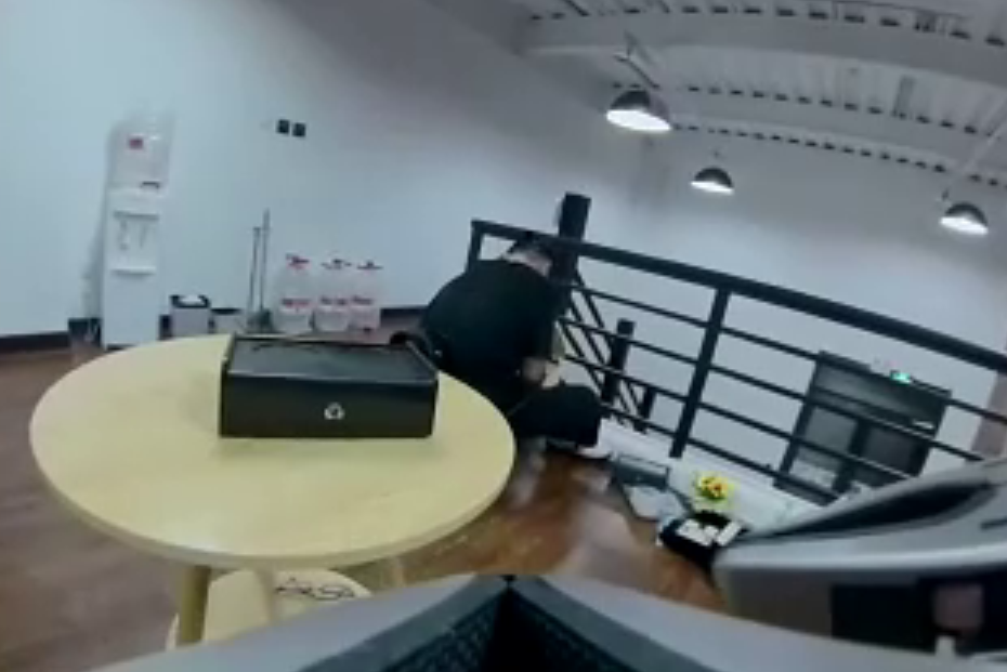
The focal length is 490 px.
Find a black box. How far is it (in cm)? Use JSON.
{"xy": [326, 391], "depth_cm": 50.6}
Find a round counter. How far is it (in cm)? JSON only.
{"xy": [154, 462], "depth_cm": 40.5}
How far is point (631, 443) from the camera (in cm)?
225.7
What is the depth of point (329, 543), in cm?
36.0
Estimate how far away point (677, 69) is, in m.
4.463
